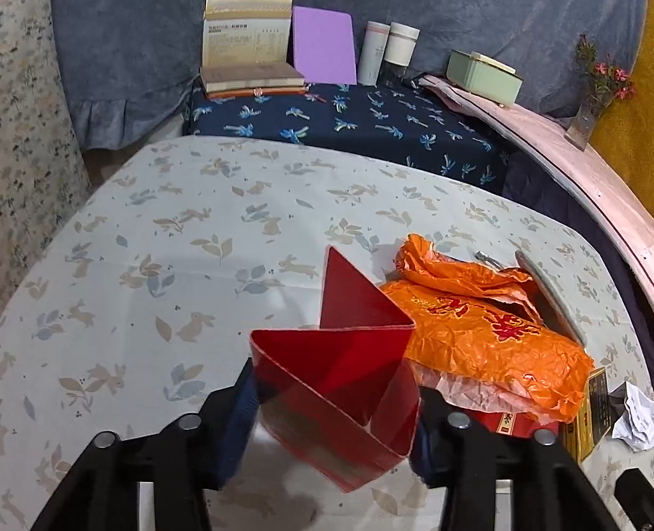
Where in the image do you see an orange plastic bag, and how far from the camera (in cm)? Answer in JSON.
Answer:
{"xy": [485, 338], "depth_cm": 12.5}

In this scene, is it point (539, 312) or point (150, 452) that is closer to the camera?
point (150, 452)

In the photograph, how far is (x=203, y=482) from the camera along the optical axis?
5.6cm

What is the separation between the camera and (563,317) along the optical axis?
135mm

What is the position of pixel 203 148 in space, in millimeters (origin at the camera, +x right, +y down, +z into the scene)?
(-148, -143, 329)

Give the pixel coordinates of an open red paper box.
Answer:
[336, 402]

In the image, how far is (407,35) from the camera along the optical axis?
634 millimetres

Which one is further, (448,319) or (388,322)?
(448,319)

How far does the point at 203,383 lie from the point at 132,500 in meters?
0.102

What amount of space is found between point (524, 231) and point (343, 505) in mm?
335

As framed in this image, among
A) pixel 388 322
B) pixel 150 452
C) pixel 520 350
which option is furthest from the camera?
pixel 520 350

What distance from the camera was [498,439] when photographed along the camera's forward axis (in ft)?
0.212

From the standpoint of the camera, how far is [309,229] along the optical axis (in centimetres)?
24.6

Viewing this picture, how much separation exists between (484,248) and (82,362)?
340mm

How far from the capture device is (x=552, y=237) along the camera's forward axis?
31.6cm

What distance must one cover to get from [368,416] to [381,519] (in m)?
0.067

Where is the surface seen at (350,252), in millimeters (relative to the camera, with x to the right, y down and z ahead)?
(18, -10, 235)

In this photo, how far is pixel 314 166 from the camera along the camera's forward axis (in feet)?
1.041

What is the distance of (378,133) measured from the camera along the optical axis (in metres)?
0.487
